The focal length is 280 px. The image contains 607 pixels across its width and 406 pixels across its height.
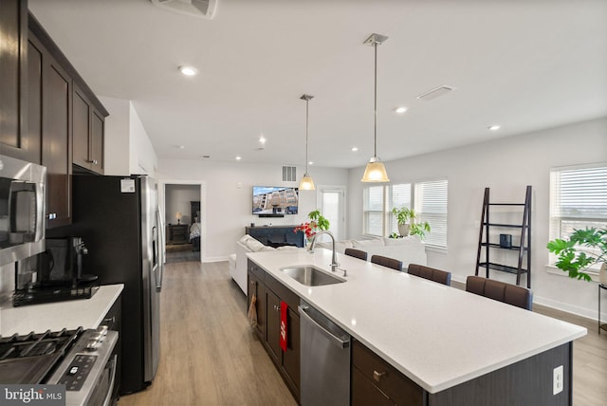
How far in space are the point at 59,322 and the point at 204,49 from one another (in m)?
1.94

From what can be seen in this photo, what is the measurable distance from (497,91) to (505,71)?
0.46 m

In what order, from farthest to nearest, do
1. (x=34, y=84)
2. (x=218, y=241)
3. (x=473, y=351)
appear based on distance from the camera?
1. (x=218, y=241)
2. (x=34, y=84)
3. (x=473, y=351)

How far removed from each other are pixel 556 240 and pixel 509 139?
1764mm

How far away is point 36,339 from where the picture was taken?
130 cm

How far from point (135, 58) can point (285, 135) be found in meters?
2.62

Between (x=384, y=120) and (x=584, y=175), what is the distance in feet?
9.11

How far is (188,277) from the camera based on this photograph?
18.4 feet

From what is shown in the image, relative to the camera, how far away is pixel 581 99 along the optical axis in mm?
2910

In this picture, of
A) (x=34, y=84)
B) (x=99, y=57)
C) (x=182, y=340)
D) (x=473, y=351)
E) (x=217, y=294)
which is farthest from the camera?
(x=217, y=294)

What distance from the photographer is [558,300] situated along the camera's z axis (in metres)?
3.99

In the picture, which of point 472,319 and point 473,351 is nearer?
point 473,351

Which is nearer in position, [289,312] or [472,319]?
[472,319]

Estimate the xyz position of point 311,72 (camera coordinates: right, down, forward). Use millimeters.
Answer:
(68, -1103, 2367)

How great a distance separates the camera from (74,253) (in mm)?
1964

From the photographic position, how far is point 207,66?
89.3 inches

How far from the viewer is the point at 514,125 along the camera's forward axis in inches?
153

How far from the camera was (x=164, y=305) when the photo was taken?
4.06 metres

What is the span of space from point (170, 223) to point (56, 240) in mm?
8258

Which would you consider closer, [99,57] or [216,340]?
[99,57]

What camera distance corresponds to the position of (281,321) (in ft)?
7.57

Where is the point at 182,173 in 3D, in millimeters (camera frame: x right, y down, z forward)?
(-2982, -737, 6902)

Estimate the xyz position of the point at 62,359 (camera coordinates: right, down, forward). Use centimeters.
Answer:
(-101, 65, 117)
